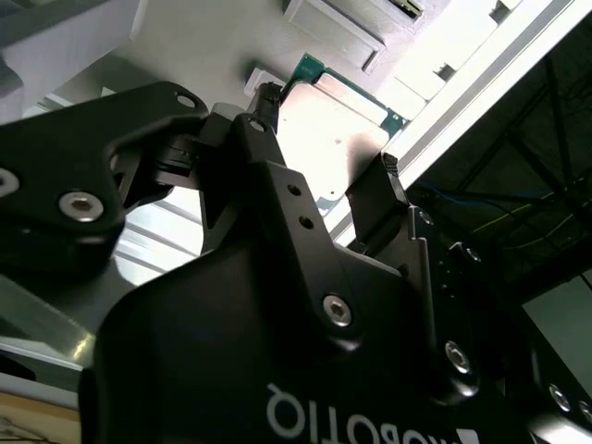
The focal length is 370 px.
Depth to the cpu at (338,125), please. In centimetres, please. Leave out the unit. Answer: 15.0
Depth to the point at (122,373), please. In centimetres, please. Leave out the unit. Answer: 5.5
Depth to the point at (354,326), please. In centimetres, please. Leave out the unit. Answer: 7.1
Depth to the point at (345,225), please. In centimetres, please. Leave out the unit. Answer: 31.4
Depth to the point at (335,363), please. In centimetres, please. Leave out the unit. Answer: 7.1
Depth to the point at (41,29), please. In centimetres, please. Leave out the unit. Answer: 12.0
